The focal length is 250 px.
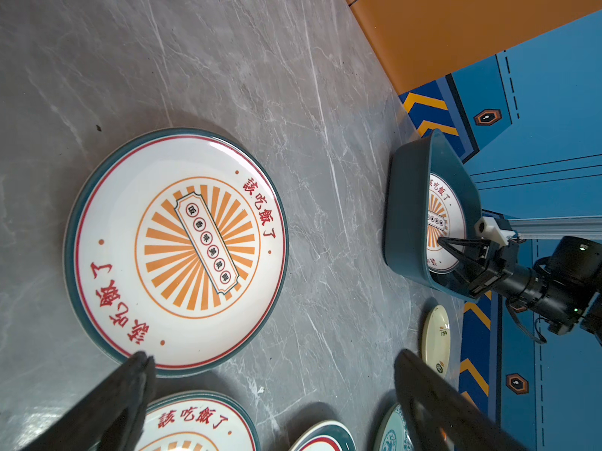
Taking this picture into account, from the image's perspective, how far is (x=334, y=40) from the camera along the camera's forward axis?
371 millimetres

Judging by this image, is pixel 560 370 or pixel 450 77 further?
pixel 560 370

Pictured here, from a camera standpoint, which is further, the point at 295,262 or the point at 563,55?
the point at 563,55

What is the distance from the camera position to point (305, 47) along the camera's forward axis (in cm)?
32.4

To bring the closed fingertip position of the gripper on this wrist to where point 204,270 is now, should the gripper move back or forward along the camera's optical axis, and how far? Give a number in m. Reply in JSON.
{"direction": "forward", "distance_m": 0.116}

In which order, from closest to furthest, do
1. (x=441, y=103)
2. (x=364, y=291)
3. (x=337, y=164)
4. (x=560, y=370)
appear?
(x=337, y=164) < (x=364, y=291) < (x=441, y=103) < (x=560, y=370)

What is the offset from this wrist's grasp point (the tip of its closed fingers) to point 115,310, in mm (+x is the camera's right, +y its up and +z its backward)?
(-113, -4, -64)

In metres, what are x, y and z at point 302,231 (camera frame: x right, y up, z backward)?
(0.000, -0.007, -0.309)

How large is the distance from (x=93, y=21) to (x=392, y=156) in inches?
18.05

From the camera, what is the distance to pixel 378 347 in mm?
431

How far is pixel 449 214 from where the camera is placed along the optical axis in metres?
0.56

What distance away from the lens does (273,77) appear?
0.927 feet

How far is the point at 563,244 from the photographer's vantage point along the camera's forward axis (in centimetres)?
46.0

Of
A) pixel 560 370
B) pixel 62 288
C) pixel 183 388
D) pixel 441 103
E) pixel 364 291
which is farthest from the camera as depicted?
pixel 560 370

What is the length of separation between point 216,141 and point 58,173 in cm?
11.0

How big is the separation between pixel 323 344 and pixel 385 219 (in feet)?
0.76

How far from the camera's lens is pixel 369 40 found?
48.5 centimetres

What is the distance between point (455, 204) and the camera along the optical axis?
0.57 meters

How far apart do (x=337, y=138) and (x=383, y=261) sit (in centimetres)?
21.2

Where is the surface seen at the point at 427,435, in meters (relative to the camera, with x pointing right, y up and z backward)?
(0.040, -0.063, -0.087)

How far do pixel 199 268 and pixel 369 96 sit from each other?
39.0 cm

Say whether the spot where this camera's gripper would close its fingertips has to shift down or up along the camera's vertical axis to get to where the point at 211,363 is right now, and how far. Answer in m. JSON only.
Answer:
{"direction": "down", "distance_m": 0.056}

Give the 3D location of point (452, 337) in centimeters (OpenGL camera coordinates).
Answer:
(39.0, -27.3, -71.2)

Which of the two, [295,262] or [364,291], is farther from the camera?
[364,291]

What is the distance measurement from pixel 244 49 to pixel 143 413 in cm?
28.8

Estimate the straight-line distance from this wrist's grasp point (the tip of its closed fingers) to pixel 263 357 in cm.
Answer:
18.7

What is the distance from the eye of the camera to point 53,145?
5.66 inches
